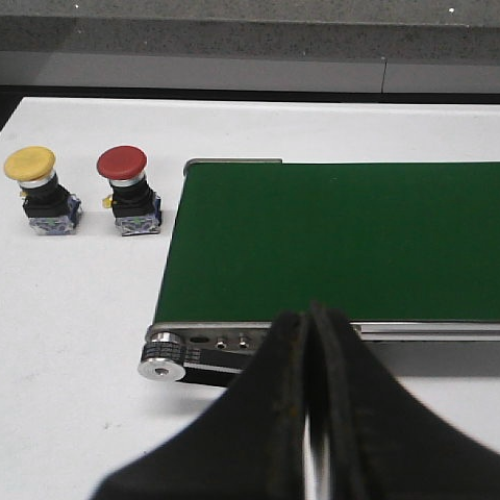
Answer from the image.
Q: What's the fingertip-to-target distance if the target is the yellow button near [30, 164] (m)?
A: About 0.371 m.
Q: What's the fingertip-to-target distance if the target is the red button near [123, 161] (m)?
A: About 0.339 m.
